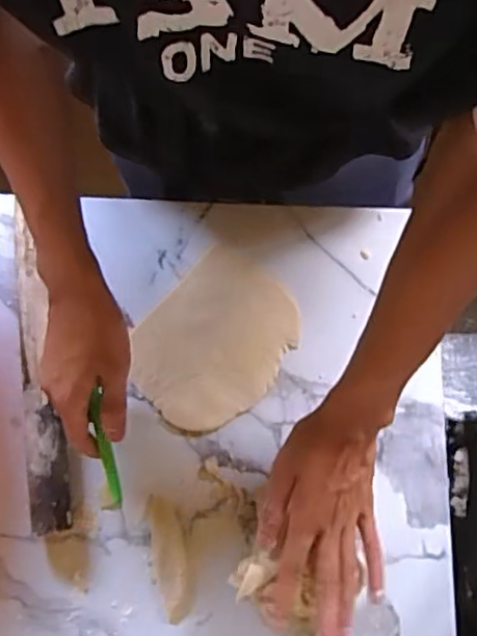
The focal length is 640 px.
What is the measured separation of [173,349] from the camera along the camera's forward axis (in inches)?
23.37

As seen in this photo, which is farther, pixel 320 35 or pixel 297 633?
pixel 297 633

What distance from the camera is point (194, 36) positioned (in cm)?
35.7

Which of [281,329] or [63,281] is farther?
[281,329]

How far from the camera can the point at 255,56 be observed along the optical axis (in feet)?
1.237

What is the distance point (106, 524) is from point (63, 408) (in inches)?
5.46

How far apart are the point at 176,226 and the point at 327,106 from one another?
0.227 metres

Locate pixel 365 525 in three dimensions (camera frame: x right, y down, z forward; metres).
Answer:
(0.103, 0.167, 0.542)

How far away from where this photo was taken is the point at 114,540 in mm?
572

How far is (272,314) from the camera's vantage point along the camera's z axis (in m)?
0.608

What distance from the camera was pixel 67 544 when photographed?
56.7 cm

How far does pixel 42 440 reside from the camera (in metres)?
0.547

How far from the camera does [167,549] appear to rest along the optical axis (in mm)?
565

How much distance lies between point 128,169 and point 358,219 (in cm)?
24.9

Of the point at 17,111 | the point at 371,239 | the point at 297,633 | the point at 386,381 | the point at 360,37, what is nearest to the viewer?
the point at 360,37

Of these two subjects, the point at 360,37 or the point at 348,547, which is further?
the point at 348,547

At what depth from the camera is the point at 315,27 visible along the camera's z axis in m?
0.325

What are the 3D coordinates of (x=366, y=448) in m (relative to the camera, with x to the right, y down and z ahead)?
(0.102, 0.103, 0.526)

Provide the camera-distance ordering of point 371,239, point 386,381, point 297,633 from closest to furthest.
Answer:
1. point 386,381
2. point 297,633
3. point 371,239

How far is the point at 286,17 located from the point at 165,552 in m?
0.440

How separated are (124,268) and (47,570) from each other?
27.2 cm

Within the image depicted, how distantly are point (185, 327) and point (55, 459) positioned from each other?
16.1 centimetres

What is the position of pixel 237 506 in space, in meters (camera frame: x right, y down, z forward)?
(-0.002, 0.165, 0.583)
